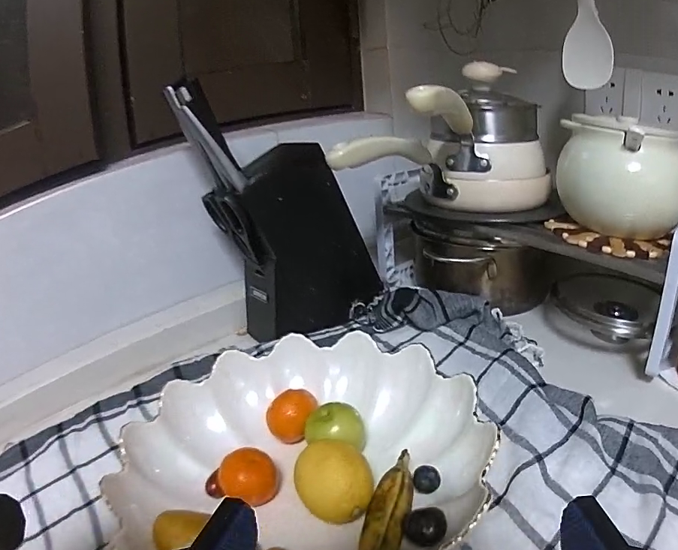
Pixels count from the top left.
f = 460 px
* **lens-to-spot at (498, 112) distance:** 50.7cm.
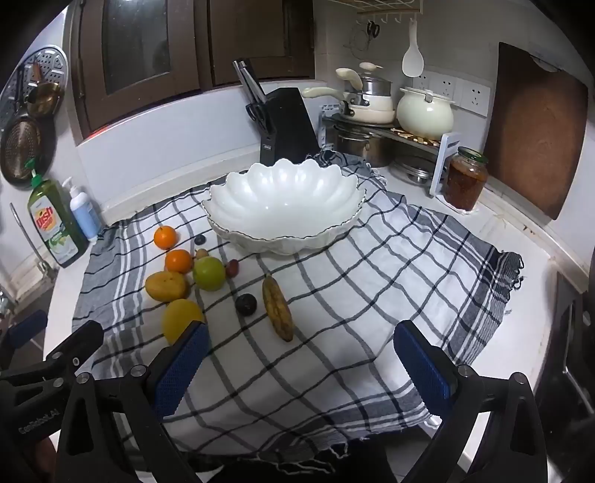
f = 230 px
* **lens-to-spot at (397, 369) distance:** 22.3cm.
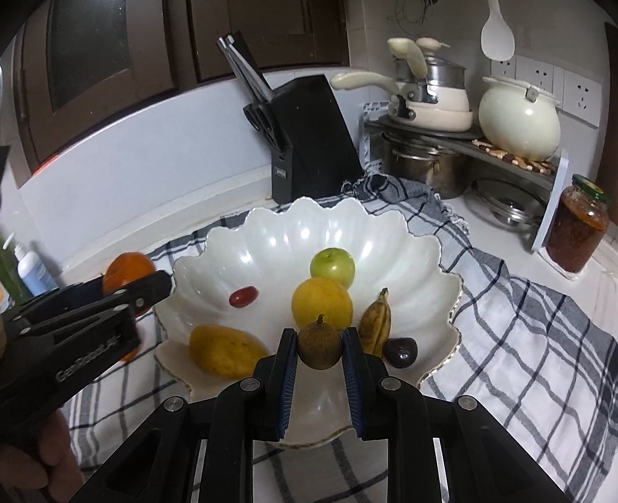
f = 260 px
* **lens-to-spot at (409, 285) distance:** 25.5cm.
